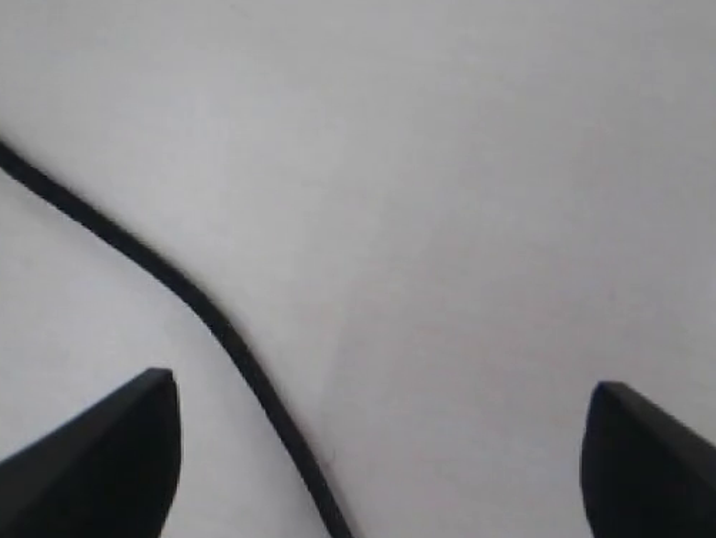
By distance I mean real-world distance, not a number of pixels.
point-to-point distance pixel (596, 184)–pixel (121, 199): 163 mm
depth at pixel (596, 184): 245 mm
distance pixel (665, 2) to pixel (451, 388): 153 mm
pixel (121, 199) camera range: 239 mm
